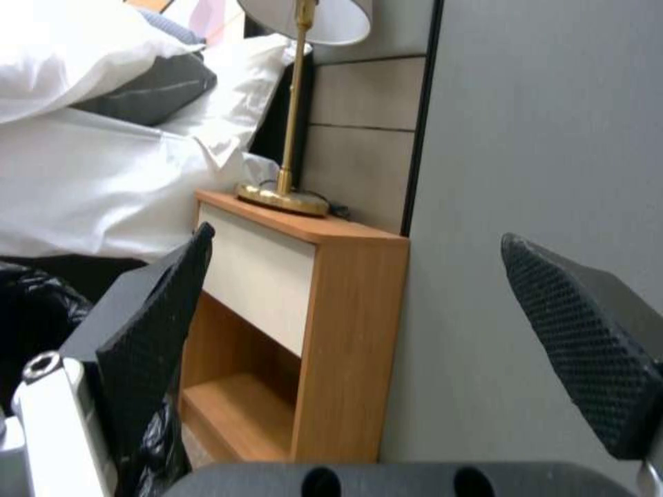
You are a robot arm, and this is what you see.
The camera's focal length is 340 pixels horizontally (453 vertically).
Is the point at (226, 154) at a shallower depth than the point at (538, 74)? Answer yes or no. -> No.
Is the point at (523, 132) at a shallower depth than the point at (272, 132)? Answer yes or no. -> Yes.
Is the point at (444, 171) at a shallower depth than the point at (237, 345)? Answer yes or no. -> Yes.
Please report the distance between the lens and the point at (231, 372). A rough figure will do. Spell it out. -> Ninety centimetres.
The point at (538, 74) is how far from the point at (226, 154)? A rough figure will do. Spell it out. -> Sixty-six centimetres.
